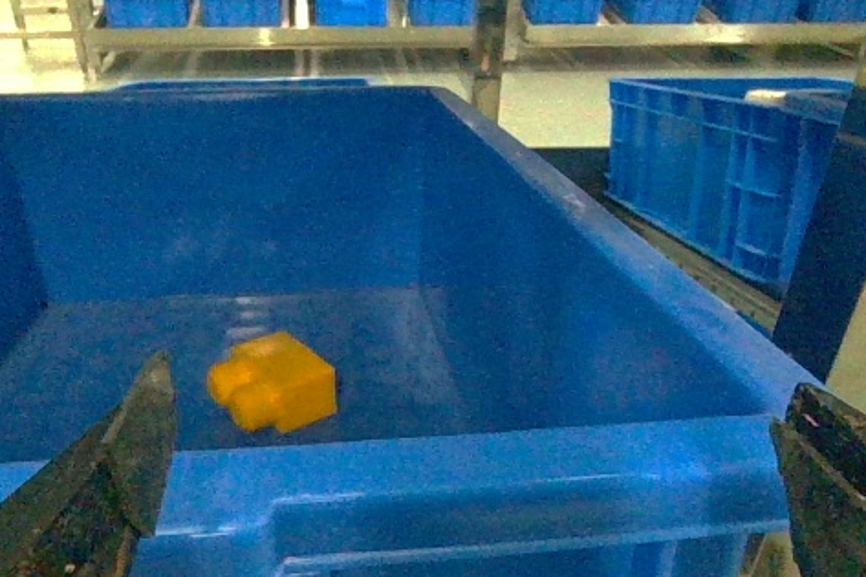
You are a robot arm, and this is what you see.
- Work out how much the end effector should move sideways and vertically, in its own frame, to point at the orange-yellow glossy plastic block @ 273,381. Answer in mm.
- You'd move 82 millimeters left and 205 millimeters down.
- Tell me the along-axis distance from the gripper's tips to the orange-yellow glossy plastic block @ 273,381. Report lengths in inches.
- Around 9.8 inches forward.
